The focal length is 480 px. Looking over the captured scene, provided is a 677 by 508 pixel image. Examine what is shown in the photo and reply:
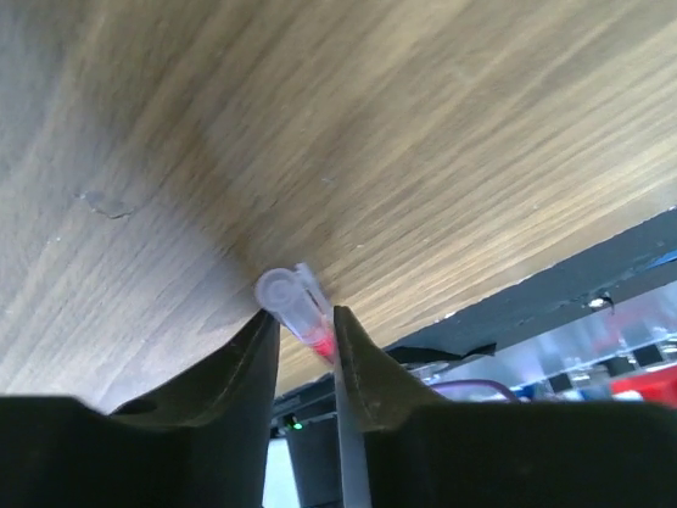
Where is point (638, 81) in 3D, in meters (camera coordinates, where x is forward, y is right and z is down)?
(0.089, 0.055, -0.032)

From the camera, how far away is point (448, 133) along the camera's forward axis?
88 mm

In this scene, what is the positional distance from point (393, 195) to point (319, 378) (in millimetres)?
194

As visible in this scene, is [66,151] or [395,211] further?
[395,211]

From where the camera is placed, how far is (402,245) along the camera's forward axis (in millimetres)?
130

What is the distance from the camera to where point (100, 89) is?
59 millimetres

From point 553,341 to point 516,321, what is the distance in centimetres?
12.5

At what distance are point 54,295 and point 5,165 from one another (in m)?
0.05

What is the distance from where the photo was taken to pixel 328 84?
6.9 cm

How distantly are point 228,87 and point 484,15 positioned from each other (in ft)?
0.12

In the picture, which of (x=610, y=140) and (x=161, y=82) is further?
(x=610, y=140)

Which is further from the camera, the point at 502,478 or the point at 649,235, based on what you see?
the point at 649,235

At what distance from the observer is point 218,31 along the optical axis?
5.6cm

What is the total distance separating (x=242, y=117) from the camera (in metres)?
0.07

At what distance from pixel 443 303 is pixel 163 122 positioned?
0.15m

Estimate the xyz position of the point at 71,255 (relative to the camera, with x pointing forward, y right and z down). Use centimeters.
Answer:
(9.2, -5.3, 0.0)

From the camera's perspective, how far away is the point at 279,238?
4.25 inches

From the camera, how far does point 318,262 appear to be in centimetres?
12.6

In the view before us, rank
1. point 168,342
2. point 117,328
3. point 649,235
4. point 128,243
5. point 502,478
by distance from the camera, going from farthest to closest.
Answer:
1. point 649,235
2. point 168,342
3. point 117,328
4. point 128,243
5. point 502,478

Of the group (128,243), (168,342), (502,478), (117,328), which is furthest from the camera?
(168,342)

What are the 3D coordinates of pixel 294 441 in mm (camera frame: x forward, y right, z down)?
(308, -29, 122)

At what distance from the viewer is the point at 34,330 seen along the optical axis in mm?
119
